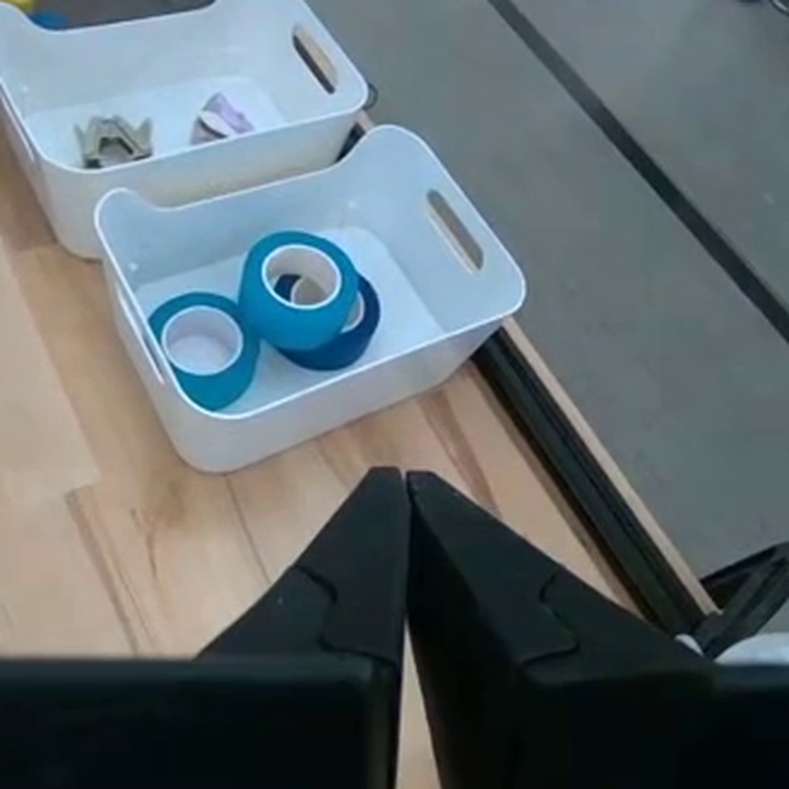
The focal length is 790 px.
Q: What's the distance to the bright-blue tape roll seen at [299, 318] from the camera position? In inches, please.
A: Approximately 15.8 inches.
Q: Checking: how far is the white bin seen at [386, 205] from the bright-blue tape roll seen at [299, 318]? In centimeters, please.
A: Around 11.7 centimeters, point to point.
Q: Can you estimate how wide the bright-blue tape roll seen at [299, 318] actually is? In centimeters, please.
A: Looks like 5.9 centimeters.
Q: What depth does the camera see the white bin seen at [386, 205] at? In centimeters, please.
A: Its depth is about 47.9 centimeters.
